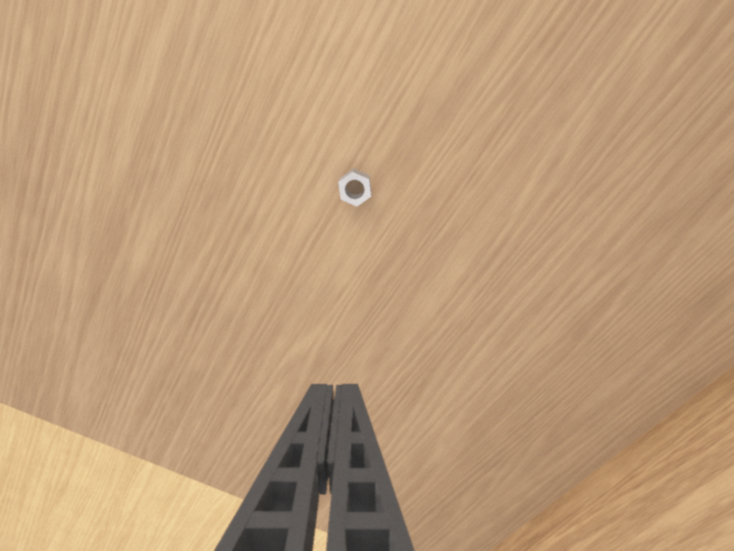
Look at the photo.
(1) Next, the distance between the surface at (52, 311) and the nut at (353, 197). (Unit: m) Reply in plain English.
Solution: Just about 0.346 metres.
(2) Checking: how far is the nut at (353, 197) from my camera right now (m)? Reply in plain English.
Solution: It's roughly 0.363 metres from the lens.
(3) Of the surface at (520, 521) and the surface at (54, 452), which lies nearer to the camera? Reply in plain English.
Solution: The surface at (520, 521).
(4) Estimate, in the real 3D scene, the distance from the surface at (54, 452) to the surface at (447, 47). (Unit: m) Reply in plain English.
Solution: About 1.913 metres.
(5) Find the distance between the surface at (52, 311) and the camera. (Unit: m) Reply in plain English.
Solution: 0.446 metres.
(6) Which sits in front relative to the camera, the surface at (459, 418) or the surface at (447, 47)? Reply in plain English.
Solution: The surface at (447, 47), it seems.
